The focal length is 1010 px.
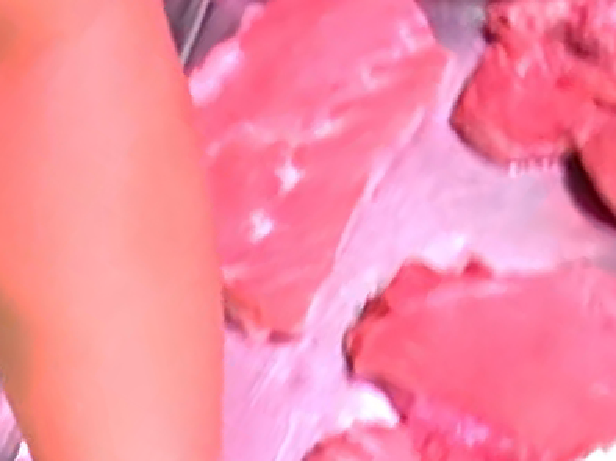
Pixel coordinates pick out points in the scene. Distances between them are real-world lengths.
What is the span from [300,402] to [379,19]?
0.801ft

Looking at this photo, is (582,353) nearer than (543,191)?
Yes

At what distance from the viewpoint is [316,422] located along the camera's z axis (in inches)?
22.91

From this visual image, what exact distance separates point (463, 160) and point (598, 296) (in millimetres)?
136

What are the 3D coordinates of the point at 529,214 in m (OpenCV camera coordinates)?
(0.139, -0.010, 0.644)

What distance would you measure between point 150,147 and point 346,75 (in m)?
0.356

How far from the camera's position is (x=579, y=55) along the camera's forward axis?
0.656 meters

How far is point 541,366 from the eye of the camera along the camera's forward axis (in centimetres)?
55.2

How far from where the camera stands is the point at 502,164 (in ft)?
2.151

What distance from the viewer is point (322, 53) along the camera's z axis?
63.8 centimetres

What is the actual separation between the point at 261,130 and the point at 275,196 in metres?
0.046

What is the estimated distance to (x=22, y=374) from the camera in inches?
12.08

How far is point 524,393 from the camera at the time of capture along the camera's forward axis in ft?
1.824

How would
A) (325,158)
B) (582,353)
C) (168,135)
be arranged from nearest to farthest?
(168,135)
(582,353)
(325,158)

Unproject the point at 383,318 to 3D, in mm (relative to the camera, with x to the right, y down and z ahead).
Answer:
(43, 50, 581)

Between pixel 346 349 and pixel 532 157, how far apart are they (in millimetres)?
179

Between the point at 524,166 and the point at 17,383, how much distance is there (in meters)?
0.424

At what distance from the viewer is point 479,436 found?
559mm

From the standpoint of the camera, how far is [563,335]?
554mm

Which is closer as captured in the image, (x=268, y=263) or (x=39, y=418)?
(x=39, y=418)

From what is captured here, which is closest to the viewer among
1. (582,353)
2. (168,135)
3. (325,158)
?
(168,135)

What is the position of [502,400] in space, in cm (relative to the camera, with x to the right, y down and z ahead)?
(10.7, 9.4, 56.0)

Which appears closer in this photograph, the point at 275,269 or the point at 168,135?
the point at 168,135
